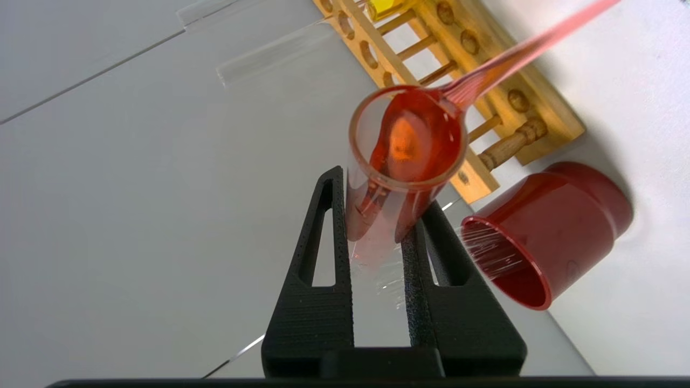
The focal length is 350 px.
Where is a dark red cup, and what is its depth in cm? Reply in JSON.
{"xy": [552, 224], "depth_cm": 23.0}
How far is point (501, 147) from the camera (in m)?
0.243
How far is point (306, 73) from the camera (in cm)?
47.6
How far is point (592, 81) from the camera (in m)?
0.217
